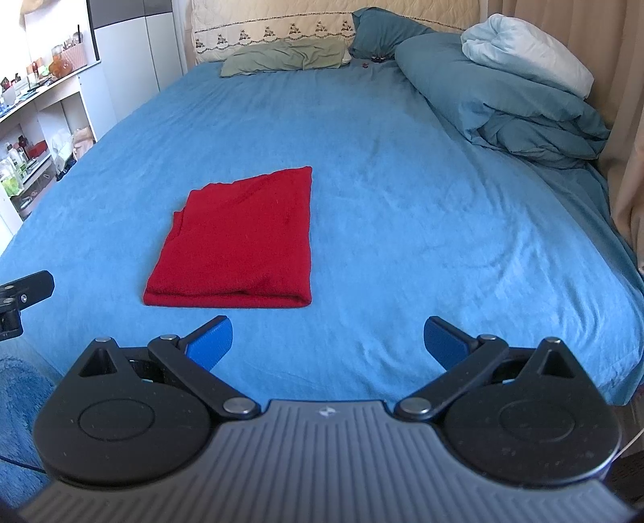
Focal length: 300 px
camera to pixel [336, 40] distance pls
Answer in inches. About 48.8 in from the camera.
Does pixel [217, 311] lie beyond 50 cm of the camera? No
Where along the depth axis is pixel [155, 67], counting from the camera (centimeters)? Maybe 132.5 cm.
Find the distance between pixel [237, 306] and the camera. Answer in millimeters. The camera is 358 mm from pixel [237, 306].
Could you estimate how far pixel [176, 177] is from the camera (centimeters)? About 58.9 cm.
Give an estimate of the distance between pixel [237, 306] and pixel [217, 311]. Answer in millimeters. Around 28 mm.
